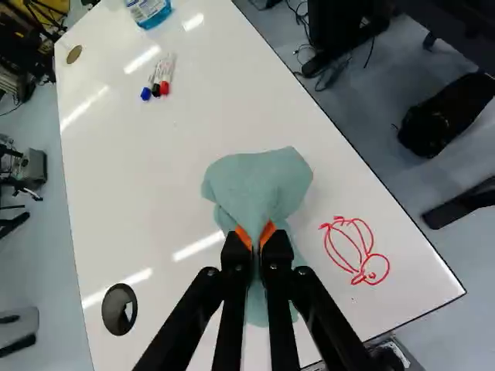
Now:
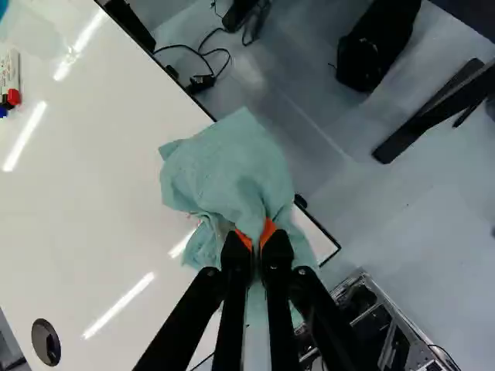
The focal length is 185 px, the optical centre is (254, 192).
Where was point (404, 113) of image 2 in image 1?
[458, 186]
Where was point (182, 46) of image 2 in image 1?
hidden
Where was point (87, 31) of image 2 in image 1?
[253, 58]
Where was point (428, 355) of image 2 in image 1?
out of view
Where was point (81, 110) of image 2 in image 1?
[233, 116]
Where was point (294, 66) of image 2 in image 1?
[358, 119]
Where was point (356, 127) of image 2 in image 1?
[409, 187]
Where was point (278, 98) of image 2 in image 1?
hidden
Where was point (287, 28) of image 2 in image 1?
[359, 86]
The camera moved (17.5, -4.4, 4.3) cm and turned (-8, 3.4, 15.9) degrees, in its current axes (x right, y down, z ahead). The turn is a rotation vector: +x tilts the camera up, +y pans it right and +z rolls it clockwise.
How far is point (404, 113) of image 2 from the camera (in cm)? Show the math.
In image 1: (458, 186)
Lens distortion: too large to triangulate
Depth ≈ 85.6 cm
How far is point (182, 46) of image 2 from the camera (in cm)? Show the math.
In image 1: hidden, so can't triangulate
Depth ≈ 115.4 cm
